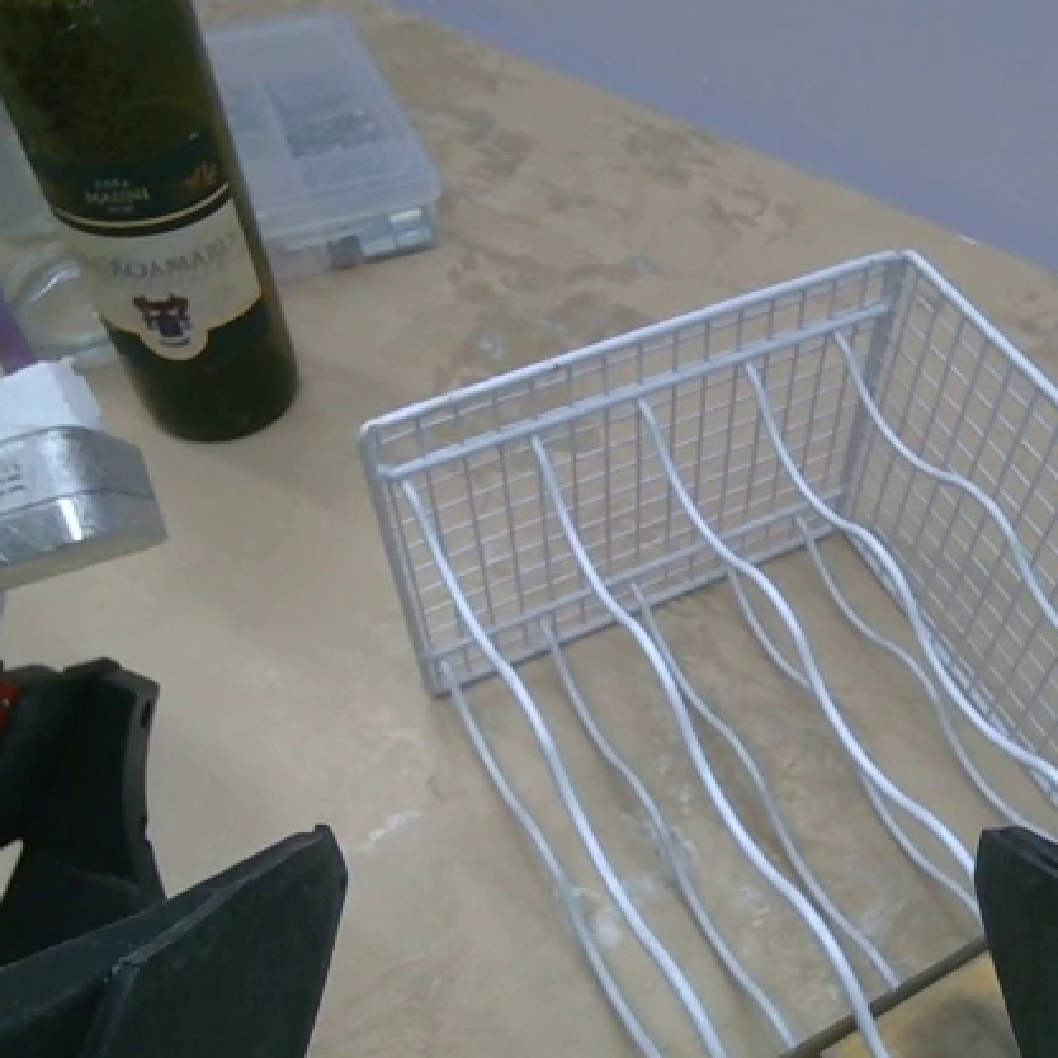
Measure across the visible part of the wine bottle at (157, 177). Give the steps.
Physical size ≈ 7.0 cm
Edge pixels: (58, 217), (232, 147)
Size in the image = √((232 − 58)² + (217 − 147)²) = 188 px
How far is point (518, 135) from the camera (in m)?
0.69
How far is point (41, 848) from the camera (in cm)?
28.4
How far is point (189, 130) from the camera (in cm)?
40.8
